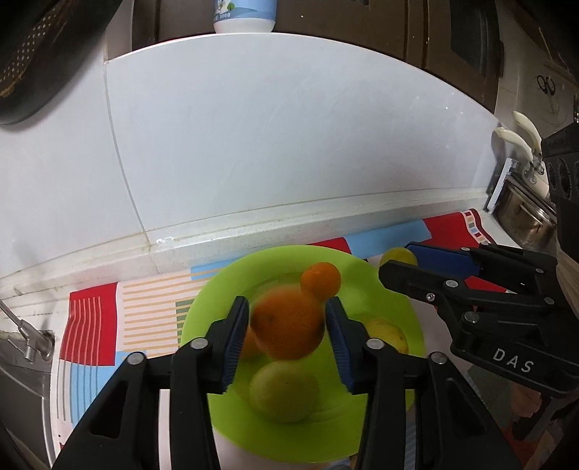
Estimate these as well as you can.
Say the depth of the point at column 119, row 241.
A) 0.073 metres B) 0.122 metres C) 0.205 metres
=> C) 0.205 metres
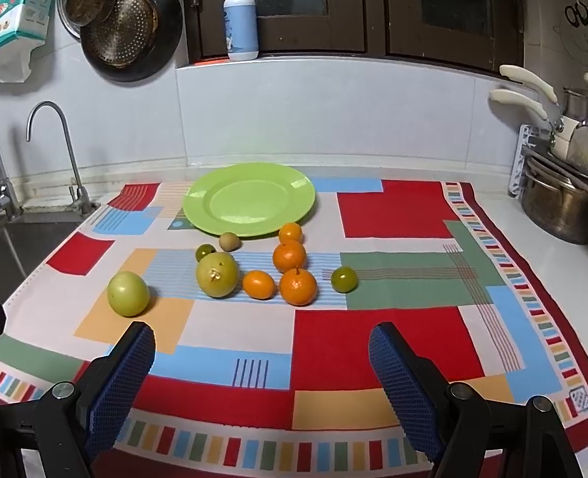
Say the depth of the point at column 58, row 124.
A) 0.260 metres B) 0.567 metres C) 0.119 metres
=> B) 0.567 metres
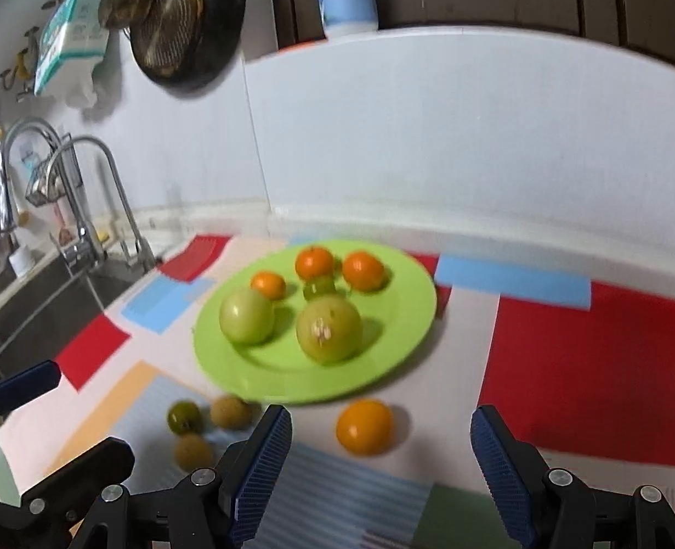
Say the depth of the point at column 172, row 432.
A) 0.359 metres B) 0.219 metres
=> B) 0.219 metres
